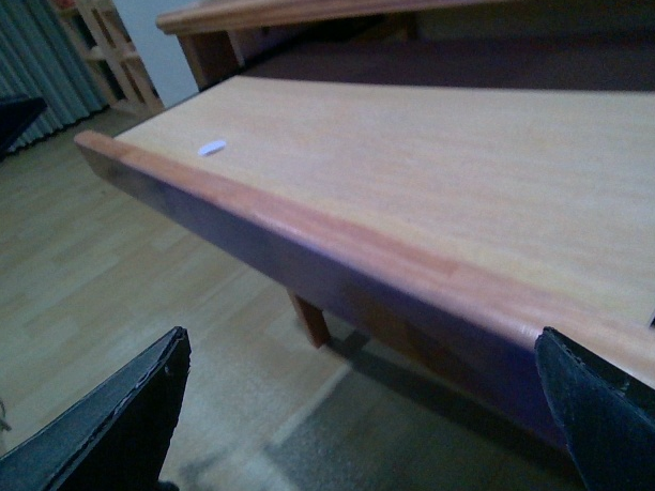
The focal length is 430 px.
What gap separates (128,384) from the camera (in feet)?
0.25

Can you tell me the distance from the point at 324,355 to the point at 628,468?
995 mm

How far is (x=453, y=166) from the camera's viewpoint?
0.823 ft

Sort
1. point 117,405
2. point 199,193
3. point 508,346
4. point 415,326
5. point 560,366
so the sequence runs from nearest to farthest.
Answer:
1. point 117,405
2. point 560,366
3. point 508,346
4. point 415,326
5. point 199,193

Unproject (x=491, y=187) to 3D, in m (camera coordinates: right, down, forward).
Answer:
(0.086, -0.030, 0.225)

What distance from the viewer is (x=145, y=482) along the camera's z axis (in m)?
0.08

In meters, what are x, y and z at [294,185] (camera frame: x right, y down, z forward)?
(-0.021, -0.039, 0.281)

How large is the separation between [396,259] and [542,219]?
84 millimetres

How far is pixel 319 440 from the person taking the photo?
87.0cm

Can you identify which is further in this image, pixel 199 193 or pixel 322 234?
pixel 199 193

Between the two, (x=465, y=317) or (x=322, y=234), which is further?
(x=322, y=234)

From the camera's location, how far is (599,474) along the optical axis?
82mm

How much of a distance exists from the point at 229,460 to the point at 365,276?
87.2 cm

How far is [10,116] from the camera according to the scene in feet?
1.01

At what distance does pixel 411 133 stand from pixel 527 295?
7.65 inches

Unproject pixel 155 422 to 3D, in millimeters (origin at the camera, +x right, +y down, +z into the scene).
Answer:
(-34, 35, 83)

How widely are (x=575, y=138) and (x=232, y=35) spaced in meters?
0.42

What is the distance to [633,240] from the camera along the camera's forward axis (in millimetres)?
173

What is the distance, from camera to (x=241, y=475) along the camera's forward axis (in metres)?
0.85

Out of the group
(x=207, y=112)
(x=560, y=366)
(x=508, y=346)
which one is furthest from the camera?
(x=207, y=112)

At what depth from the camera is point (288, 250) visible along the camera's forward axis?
7.83 inches

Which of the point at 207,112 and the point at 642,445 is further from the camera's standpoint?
the point at 207,112

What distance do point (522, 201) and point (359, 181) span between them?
3.78 inches
